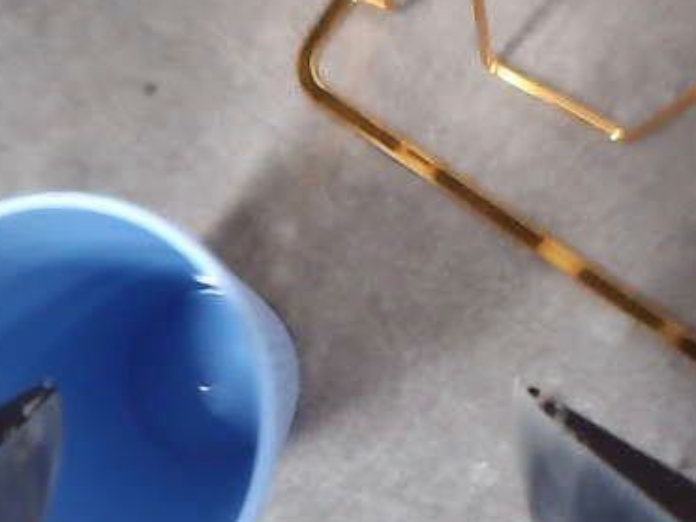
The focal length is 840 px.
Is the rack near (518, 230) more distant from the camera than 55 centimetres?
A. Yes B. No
B
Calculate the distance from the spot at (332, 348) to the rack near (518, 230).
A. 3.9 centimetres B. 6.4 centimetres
B
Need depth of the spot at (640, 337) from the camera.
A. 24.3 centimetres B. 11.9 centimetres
A
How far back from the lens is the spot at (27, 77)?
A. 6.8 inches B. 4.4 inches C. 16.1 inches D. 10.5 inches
D
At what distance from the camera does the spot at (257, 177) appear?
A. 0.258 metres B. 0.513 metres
A
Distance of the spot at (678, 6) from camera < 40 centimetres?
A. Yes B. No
A
